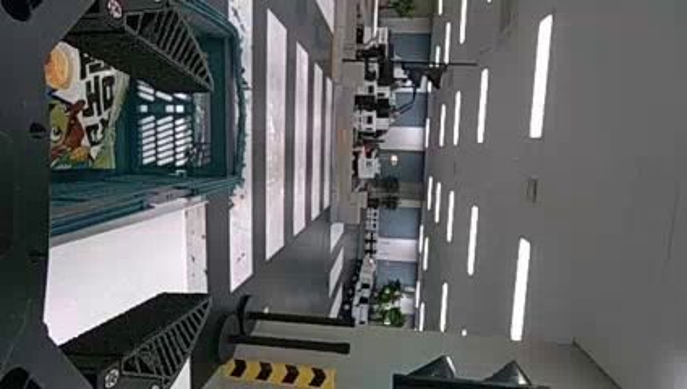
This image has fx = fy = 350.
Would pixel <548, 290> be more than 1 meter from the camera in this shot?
yes
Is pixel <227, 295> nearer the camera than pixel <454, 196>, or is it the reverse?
pixel <227, 295>
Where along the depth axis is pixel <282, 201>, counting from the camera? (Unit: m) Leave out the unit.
3.66
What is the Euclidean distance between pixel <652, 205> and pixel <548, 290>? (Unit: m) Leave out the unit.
1.54
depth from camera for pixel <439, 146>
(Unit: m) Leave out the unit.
10.82
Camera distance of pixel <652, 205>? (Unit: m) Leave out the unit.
2.11
